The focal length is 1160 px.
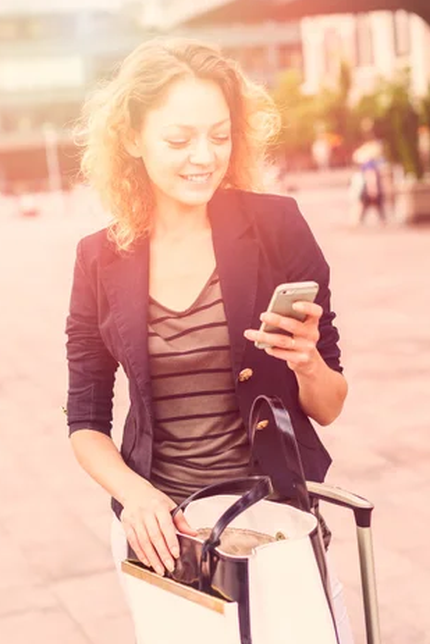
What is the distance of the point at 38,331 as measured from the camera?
1289 cm

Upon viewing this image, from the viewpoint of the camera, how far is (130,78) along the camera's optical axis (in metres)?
2.31

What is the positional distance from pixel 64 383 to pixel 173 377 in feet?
24.7

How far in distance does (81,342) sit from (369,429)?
5049 mm

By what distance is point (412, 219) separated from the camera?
22.6 meters

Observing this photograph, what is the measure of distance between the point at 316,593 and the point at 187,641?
26 centimetres

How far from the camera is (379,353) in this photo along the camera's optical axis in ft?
32.3

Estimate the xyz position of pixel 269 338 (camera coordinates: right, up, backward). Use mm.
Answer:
(96, -30, -2057)

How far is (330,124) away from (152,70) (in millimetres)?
55781

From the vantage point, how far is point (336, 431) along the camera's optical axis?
7.34m

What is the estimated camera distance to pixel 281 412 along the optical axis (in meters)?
2.14

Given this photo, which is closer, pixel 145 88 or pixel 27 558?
pixel 145 88

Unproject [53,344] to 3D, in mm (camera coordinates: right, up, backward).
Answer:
(-1650, -228, -11913)

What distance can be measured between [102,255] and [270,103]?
0.49m

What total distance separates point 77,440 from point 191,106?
0.73 metres

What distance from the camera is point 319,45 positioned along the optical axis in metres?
69.7

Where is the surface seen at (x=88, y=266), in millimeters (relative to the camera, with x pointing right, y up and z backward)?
(-265, 116, -2437)

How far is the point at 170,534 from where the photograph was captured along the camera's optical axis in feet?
6.80

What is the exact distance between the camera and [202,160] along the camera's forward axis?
7.31 ft

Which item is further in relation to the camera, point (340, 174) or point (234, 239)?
point (340, 174)

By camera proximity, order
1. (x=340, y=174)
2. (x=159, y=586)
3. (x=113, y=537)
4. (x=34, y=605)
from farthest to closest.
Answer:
(x=340, y=174) → (x=34, y=605) → (x=113, y=537) → (x=159, y=586)

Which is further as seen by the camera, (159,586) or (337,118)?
(337,118)

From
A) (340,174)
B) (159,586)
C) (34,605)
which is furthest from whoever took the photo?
(340,174)
